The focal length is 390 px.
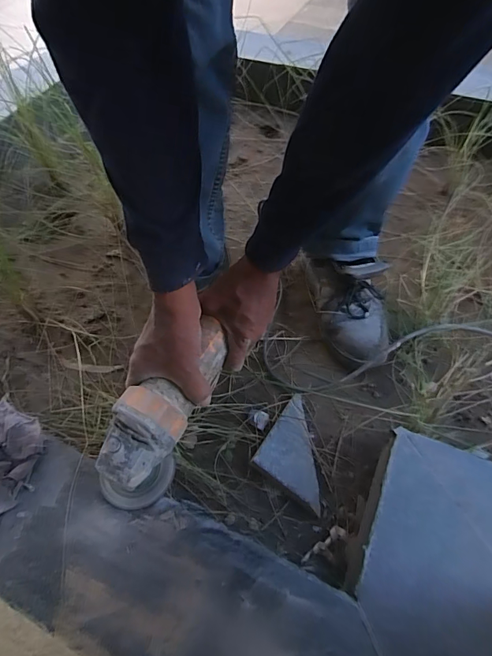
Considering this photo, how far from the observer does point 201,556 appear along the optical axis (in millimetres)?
404

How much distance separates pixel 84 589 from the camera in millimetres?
393

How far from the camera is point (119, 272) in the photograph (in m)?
0.773

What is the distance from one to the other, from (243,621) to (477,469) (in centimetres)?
29.4

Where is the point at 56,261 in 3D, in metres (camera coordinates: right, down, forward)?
(-0.390, -0.136, 0.802)

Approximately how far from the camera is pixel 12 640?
0.317m

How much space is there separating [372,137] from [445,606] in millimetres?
421

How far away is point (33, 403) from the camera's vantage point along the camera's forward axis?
0.616 metres

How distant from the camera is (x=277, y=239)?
1.182 feet

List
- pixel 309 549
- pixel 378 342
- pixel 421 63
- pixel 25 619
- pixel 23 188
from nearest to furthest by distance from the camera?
pixel 421 63
pixel 25 619
pixel 309 549
pixel 378 342
pixel 23 188

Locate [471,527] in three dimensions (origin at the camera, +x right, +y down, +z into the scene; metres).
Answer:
(0.235, 0.208, 0.405)

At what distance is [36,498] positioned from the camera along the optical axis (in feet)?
1.448

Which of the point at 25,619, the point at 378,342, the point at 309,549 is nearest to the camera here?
the point at 25,619

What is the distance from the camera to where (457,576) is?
381 millimetres

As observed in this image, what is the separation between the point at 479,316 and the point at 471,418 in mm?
178

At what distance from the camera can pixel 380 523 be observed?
41.0 centimetres

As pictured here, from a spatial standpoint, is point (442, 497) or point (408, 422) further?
point (408, 422)

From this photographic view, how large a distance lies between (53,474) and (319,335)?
450 mm

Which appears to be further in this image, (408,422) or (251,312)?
(408,422)

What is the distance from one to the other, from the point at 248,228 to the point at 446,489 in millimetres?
612

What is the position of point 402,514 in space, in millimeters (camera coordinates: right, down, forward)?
(166, 198, 414)

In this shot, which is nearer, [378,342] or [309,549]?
[309,549]

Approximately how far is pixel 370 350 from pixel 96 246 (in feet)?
1.931
